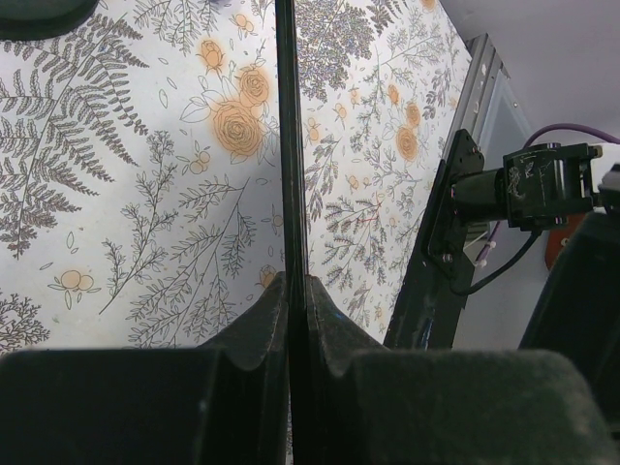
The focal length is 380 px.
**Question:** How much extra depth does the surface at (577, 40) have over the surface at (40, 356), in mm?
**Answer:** roughly 507 mm

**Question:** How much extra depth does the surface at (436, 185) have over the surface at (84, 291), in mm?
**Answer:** roughly 247 mm

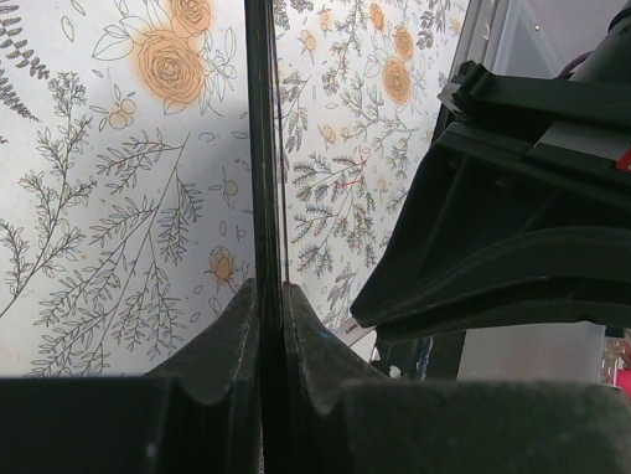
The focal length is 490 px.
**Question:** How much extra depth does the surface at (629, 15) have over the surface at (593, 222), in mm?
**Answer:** roughly 20 mm

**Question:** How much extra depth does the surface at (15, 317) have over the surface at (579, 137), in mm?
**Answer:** roughly 69 mm

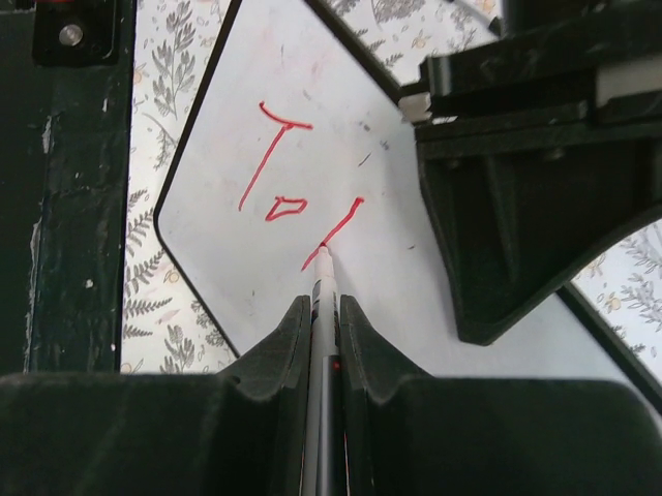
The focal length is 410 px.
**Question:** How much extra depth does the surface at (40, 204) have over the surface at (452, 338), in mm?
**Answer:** roughly 153 mm

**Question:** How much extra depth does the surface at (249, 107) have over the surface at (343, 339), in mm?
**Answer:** roughly 95 mm

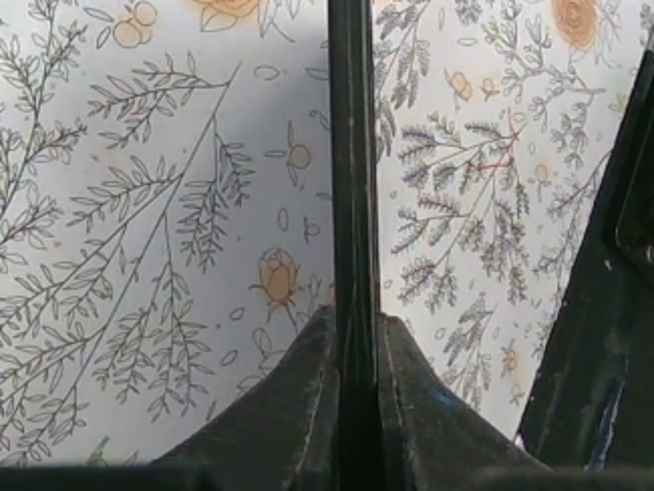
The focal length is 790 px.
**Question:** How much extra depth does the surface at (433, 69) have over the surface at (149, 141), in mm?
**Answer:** roughly 84 mm

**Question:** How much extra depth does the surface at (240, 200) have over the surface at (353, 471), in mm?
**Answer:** roughly 182 mm

